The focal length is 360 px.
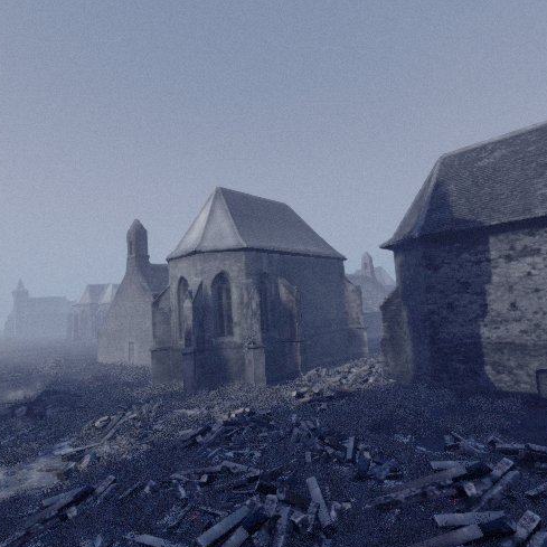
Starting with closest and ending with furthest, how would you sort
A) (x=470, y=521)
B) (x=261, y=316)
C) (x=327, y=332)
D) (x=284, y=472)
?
(x=470, y=521), (x=284, y=472), (x=261, y=316), (x=327, y=332)

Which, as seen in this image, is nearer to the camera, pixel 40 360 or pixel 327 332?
pixel 327 332

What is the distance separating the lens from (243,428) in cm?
1197

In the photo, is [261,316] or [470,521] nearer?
[470,521]

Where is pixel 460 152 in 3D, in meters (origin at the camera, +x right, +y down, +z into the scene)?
(9.60, -6.19, 18.17)

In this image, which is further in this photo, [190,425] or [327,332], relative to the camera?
[327,332]

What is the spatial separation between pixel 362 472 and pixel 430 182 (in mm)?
14727

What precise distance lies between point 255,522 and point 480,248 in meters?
13.2

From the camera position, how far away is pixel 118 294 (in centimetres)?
3396

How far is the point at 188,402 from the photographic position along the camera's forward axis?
51.8 ft

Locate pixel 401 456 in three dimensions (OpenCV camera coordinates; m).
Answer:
(3.17, 4.56, 8.94)

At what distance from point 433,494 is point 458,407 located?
25.8 ft

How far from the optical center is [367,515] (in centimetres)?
667

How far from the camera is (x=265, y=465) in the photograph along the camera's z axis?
29.7ft

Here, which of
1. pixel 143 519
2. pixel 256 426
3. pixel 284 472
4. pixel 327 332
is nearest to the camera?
pixel 143 519

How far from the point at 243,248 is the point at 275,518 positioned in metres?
14.7

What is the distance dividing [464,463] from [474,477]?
62cm

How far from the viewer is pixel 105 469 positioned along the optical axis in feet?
32.6

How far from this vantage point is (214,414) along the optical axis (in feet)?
45.6

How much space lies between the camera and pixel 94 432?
12981 mm

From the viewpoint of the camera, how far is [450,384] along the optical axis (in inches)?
599

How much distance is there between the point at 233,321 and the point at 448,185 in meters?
13.0

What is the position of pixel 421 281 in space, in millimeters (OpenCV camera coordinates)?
(6852, 378, 16545)
